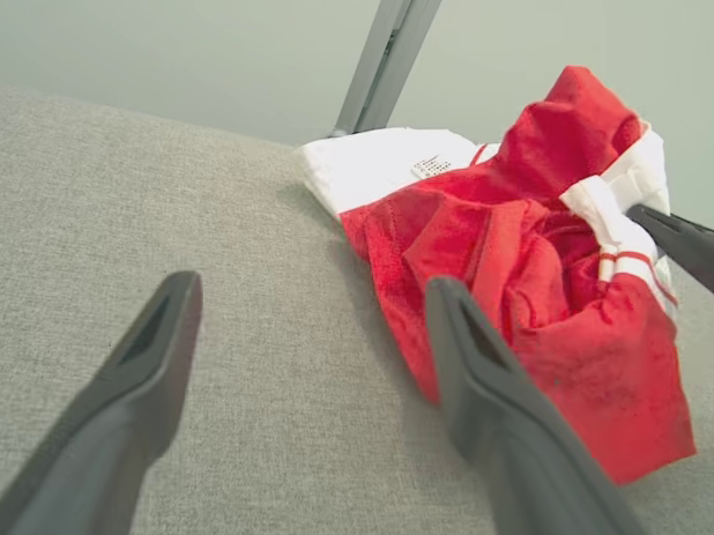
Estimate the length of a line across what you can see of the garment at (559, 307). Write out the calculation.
True size ≈ 16.6 cm
Endpoints: (490, 159), (639, 476)
Apparent size = √((639 − 490)² + (476 − 159)²) = 350 px
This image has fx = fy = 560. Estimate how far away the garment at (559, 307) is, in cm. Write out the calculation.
Distance = focal length × true size ÷ apparent size = 560 × 16.6 ÷ 350 = 26.6 cm
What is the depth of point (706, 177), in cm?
95.3
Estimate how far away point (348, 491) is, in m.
0.218
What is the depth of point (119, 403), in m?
0.075
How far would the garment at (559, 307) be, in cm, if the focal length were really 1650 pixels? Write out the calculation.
Distance = focal length × true size ÷ apparent size = 1650 × 16.6 ÷ 350 = 78.3 cm
